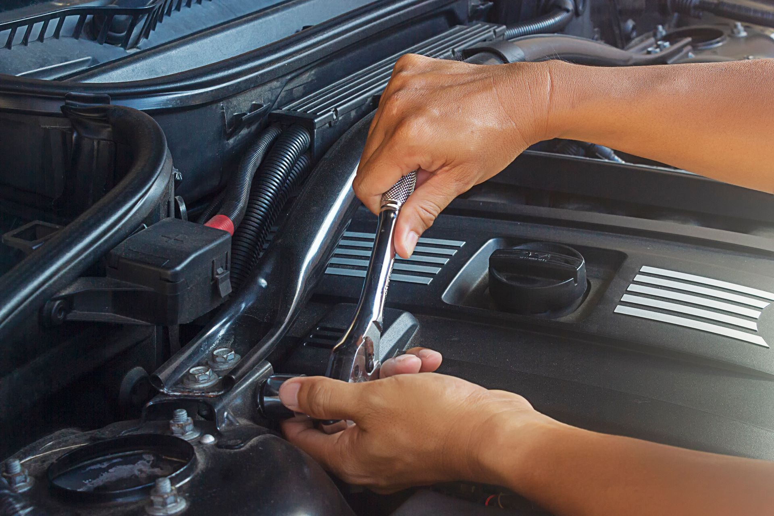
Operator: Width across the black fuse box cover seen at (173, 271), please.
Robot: Roughly 72 mm
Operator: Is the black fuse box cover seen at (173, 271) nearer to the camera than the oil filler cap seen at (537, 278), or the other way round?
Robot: The black fuse box cover
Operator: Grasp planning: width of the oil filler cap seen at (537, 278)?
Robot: Roughly 70 mm
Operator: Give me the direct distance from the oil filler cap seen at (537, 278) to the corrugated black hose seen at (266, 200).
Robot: Roughly 218 mm
